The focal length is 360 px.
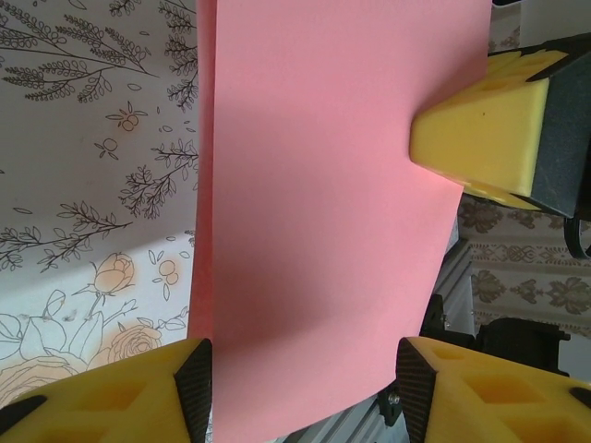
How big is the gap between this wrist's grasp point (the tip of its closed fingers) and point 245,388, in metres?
0.024

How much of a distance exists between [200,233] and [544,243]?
0.676 metres

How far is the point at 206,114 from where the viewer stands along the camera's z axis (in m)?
0.084

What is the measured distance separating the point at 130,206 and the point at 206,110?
0.102 m

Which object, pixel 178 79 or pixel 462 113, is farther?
pixel 178 79

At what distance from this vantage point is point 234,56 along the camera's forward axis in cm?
8.2

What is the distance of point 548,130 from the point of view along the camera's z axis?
0.108 m

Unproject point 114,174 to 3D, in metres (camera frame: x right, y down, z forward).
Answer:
(-0.083, -0.021, 0.161)

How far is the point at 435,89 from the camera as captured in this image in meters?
0.116

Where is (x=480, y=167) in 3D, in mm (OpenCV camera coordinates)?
(56, -17, 111)

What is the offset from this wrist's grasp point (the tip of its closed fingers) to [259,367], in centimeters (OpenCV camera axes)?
(-1.3, 0.8, 1.1)

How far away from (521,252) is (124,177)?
0.667m

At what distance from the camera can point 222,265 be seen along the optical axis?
0.301 ft

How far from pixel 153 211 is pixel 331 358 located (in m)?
0.111

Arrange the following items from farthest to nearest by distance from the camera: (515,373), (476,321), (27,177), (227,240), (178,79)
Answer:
1. (476,321)
2. (178,79)
3. (27,177)
4. (227,240)
5. (515,373)

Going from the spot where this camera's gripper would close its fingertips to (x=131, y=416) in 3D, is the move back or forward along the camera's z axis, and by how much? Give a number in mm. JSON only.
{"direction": "back", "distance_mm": 36}

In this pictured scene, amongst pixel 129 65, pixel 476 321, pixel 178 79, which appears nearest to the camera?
pixel 129 65

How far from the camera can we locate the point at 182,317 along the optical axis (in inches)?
7.44

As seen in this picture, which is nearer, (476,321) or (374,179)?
(374,179)

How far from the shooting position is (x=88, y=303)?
0.500 ft

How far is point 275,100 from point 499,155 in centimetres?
7.0

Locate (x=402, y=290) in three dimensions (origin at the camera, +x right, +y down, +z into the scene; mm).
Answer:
(38, 25, 133)

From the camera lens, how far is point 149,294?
17.4cm

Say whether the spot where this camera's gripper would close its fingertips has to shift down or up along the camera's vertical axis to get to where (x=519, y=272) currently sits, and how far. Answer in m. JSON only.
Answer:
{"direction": "down", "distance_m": 0.056}

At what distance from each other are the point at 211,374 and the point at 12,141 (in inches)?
4.51

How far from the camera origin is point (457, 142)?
111mm

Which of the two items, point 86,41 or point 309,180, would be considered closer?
point 309,180
